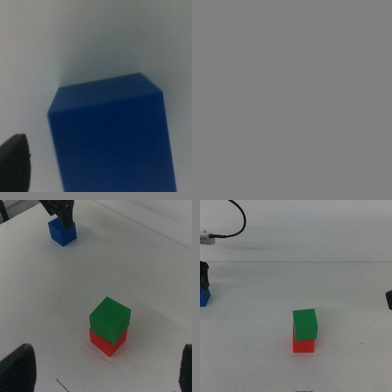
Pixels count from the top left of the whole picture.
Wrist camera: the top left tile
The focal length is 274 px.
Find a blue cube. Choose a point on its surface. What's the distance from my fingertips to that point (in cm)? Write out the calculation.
Where the fingertips would meet: at (114, 154), depth ≈ 11.9 cm
Blue cube: at (112, 132), depth ≈ 14.0 cm
Ahead = object depth − fingertip depth = 14.0 − 11.9 = 2.1 cm
Right of the fingertips ≈ -0.1 cm
Down from the fingertips ≈ -0.6 cm
Distance = √(ahead² + right² + down²) = √(2.1² + (-0.1)² + (-0.6)²) = 2.2 cm
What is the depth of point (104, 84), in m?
0.165
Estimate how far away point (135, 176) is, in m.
0.144
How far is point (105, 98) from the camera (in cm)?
14.3
